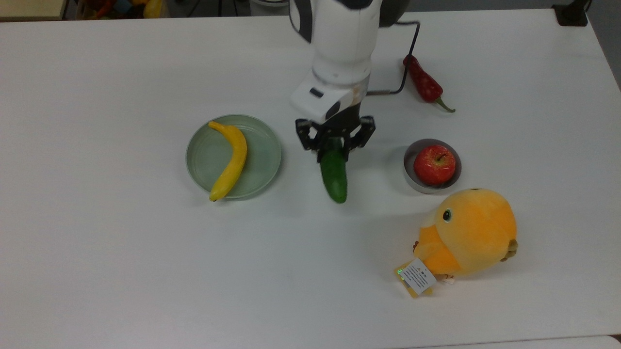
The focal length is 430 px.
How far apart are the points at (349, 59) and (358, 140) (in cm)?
22.3
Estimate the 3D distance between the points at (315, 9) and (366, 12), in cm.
7.6
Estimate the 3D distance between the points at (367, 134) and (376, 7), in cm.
26.0
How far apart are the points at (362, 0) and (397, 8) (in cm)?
13.0
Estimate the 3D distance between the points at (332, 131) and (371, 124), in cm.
7.0
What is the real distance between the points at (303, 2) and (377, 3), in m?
0.109
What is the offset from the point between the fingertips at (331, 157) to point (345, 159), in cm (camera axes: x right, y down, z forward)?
2.5, 0.4, -1.1
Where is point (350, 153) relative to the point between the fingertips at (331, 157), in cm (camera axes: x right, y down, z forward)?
3.4, -0.7, -1.7
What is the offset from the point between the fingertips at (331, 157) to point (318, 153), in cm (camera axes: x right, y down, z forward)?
-2.5, -0.7, -3.1
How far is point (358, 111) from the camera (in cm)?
69.3
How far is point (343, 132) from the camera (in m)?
0.737
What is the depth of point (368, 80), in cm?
64.0
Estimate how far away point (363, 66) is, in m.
0.603
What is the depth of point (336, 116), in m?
0.677
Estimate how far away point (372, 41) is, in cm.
57.2
